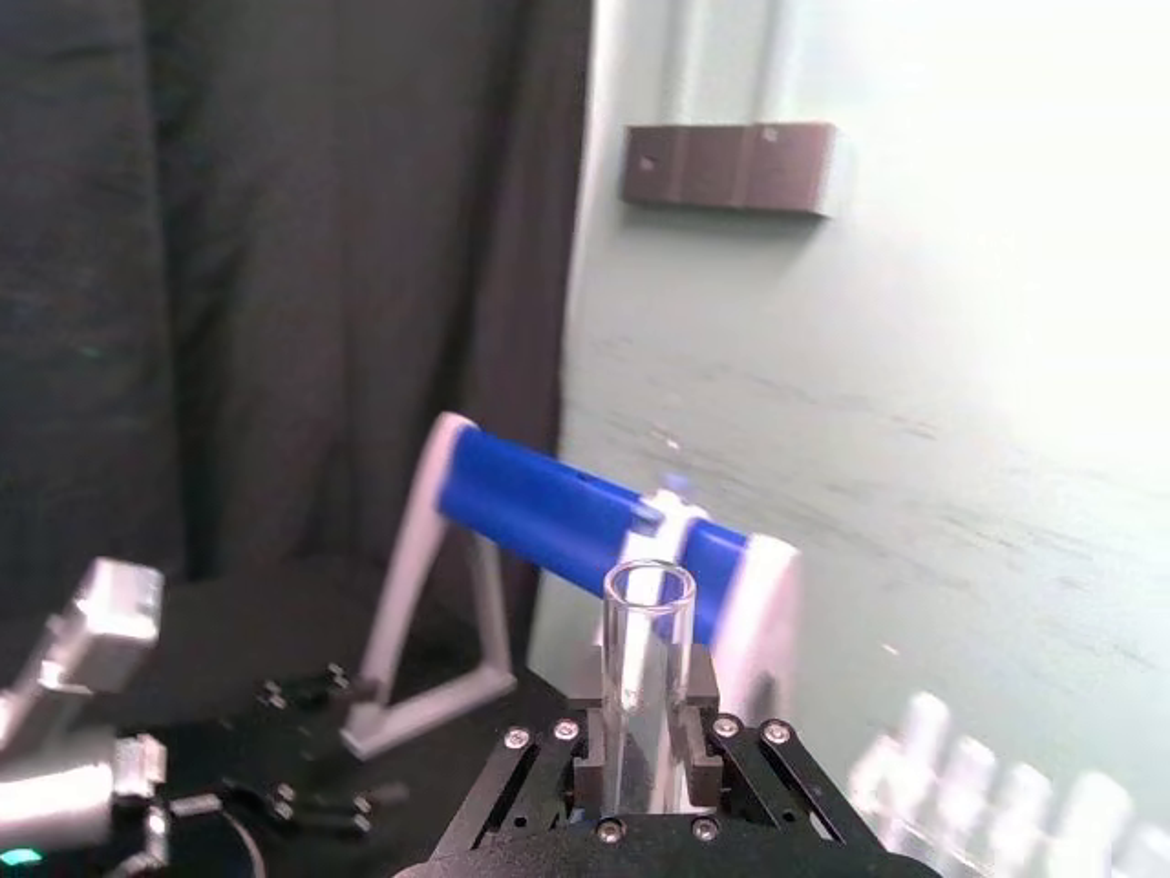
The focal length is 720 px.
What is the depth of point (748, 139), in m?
0.78
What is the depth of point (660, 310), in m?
0.93
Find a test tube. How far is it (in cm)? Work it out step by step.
Location: (648, 631)
Opposite edges: (604, 687), (686, 688)
Apparent size = √((686 - 604)² + (688 - 687)²) = 82 px
Real size ≈ 1.6 cm
Distance = focal length · real size / apparent size = 720 · 1.6 / 82 = 14.0 cm
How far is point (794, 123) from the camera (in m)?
0.74
